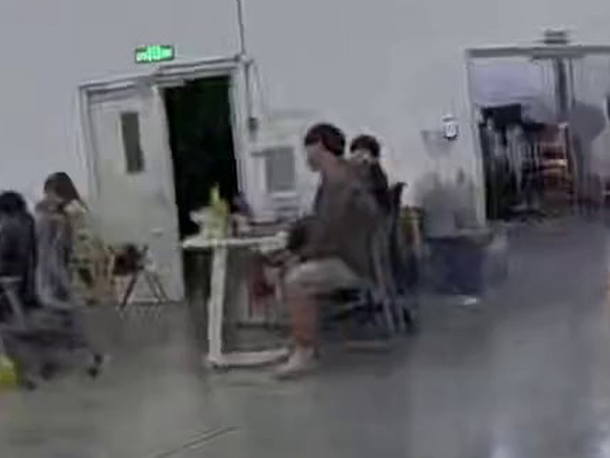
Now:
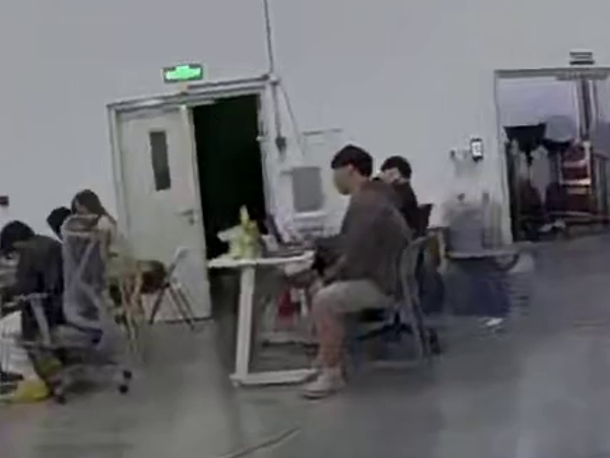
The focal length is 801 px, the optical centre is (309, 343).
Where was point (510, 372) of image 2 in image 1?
[485, 351]
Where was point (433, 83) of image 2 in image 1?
[406, 64]
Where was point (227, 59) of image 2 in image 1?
[198, 41]
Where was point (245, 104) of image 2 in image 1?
[218, 85]
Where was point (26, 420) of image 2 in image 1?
out of view
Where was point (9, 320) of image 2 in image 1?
out of view
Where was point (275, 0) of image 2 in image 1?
out of view
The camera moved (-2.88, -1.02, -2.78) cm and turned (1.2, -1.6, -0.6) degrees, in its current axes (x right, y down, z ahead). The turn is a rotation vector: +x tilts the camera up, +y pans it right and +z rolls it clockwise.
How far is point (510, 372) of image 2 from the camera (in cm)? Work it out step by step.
Match in image 1: (485, 351)
Lens distortion: small
Corrected for the turn = (485, 351) rotated by (-1.2, 1.6, 0.6) degrees = (509, 370)
Parallax in y = 370 − 372 = -2 px, too small to triangulate
Depth ≈ 444.1 cm
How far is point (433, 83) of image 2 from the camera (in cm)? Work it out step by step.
Match in image 1: (406, 64)
Lens distortion: too large to triangulate
Depth ≈ 676.6 cm
